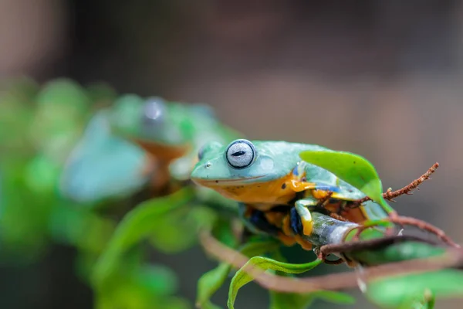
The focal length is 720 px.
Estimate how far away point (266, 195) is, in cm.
19.1
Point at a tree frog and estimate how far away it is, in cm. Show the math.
Pixel: (277, 187)
Endpoints: (200, 161), (383, 216)
Span in the image = sqrt((383 - 200)**2 + (216 - 161)**2) = 191 px
Physical span ~ 5.1 cm
Depth = focal length * physical span / span in the image = 720 * 5.1 / 191 = 19.2 cm
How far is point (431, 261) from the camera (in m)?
0.14
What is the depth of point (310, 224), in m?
0.18
